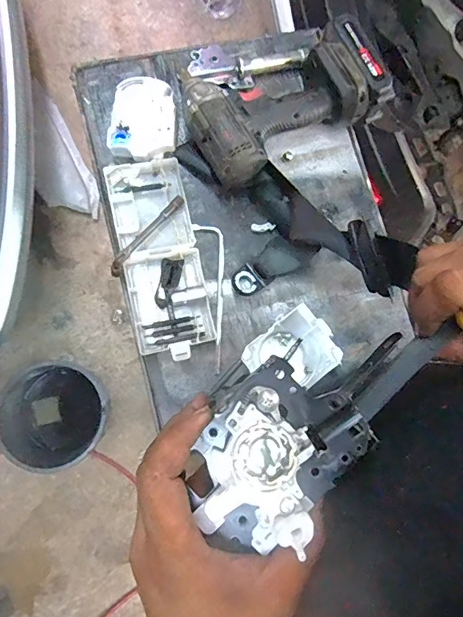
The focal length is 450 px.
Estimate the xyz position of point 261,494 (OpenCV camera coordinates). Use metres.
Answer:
(0.018, 0.106, 0.258)

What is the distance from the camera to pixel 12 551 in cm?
130.0

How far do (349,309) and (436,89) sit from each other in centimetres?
74.5

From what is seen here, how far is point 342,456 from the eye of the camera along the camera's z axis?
26.3cm

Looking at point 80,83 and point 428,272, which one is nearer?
point 428,272

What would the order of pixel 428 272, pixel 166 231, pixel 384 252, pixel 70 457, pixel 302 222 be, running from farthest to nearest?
pixel 70 457 > pixel 166 231 > pixel 302 222 > pixel 384 252 > pixel 428 272

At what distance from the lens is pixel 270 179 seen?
535 mm

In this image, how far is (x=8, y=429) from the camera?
3.903 feet

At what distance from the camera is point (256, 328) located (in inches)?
20.65

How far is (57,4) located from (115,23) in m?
0.200

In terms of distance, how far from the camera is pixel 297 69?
55.8 centimetres

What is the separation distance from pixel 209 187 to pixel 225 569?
418 mm

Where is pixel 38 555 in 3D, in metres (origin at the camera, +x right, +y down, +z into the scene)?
(-0.543, 0.697, 1.308)

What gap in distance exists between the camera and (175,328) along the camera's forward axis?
0.506 m

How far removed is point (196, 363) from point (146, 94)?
318mm

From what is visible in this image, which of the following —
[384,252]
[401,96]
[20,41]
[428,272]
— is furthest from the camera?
[20,41]

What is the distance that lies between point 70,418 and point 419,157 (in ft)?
3.780

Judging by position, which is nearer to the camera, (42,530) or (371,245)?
(371,245)

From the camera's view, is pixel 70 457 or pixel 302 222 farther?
pixel 70 457

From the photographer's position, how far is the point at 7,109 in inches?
41.31

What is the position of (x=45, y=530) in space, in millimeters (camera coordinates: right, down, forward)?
(-533, 634, 1324)

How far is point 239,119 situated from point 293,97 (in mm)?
75

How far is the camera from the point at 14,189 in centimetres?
100.6
